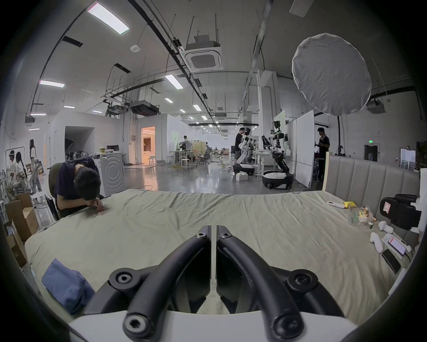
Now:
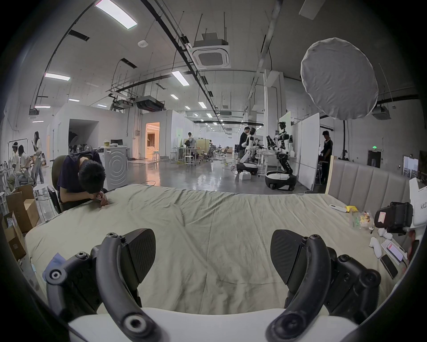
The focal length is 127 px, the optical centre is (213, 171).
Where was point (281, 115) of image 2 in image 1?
[276, 114]
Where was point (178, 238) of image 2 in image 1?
[172, 242]
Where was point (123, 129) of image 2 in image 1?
[118, 135]
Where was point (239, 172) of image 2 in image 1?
[235, 173]
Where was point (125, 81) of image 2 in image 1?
[119, 86]
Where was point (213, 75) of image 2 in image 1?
[207, 77]
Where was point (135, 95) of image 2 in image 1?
[130, 100]
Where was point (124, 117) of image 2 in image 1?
[120, 123]
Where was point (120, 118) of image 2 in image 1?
[116, 124]
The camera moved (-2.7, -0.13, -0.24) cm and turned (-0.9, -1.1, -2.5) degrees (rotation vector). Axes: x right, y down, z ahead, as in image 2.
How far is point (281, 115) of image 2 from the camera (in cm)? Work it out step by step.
In image 1: (276, 114)
Lens distortion: too large to triangulate
Estimated depth: about 518.9 cm
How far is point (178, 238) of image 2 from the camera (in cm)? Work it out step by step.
In image 1: (172, 242)
Lens distortion: too large to triangulate
Estimated depth: about 44.8 cm
